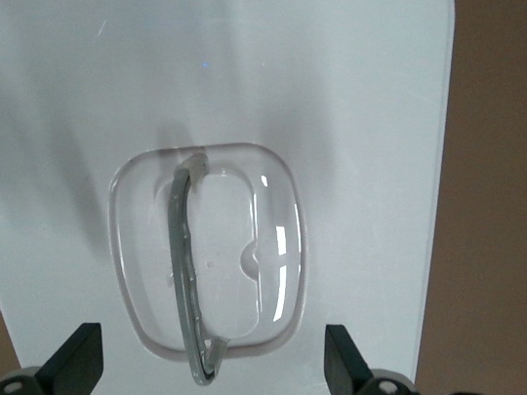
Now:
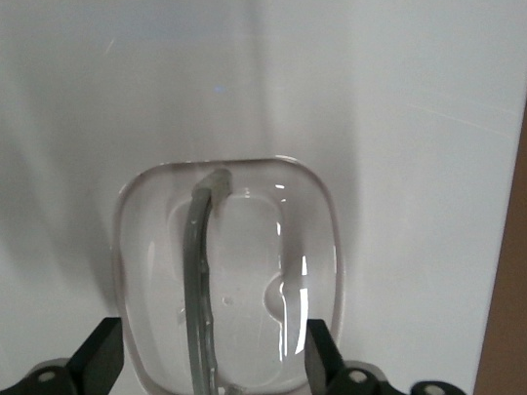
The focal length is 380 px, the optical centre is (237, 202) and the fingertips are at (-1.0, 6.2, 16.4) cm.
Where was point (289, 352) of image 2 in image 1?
[264, 308]
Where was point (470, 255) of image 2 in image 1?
[411, 217]
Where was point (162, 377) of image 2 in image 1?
[157, 334]
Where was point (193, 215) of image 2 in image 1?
[175, 191]
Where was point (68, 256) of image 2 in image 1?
[69, 223]
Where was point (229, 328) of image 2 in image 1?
[212, 287]
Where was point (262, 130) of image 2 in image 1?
[234, 116]
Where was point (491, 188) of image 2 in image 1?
[424, 160]
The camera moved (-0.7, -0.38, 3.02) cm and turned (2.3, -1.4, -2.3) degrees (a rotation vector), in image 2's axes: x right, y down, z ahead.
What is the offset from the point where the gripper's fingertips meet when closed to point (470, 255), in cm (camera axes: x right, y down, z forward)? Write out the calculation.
Match in image 1: (411, 217)
Lens distortion: small
Without the rotation = (411, 217) rotated by (-2.3, 1.4, 2.3) degrees = (422, 240)
Disparity in x = 422 - 470 = -48 px
Pixels from centre = 422 - 237 = 185 px
Depth = (focal length * move right - pixels from centre * move ahead) / disparity = (380 * (-0.7) - 185 * 3.02) / (-48) = (-266 - 558.7) / (-48) = -824.7 / (-48) = 17.2 cm
Right of the camera ~ 10.7 cm
Down from the camera ~ 2.4 cm
From the fingertips = (right, down, depth) - fingertips = (10.7, 2.4, 17.2) - (-1.0, 6.2, 16.4) = (11.7, -3.8, 0.8) cm
Would the fingertips close on that exact spot? no
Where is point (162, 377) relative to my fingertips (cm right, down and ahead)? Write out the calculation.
Match in image 1: (157, 334)
Lens distortion: small
Without the rotation = (157, 334) rotated by (-2.3, 1.4, 2.3) degrees = (160, 347)
Disparity in y = 347 - 377 = -30 px
Pixels from centre = 347 - 202 = 145 px
Depth = (focal length * move down - pixels from centre * move ahead) / disparity = (380 * (-0.38) - 145 * 3.02) / (-30) = (-144.4 - 437.9) / (-30) = -582.3 / (-30) = 19.4 cm
Right of the camera ~ -3.9 cm
Down from the camera ~ 9.1 cm
From the fingertips = (right, down, depth) - fingertips = (-3.9, 9.1, 19.4) - (-1.0, 6.2, 16.4) = (-2.9, 2.9, 3.0) cm
Would the fingertips close on that exact spot? no
